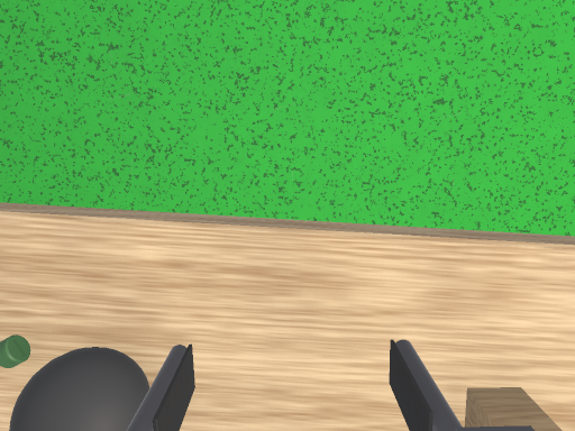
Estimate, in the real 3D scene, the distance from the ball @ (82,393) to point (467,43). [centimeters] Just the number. 100
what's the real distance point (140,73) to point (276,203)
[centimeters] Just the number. 44
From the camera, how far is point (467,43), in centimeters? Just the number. 90
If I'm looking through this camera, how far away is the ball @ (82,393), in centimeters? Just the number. 17
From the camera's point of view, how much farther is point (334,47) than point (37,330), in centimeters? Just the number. 69
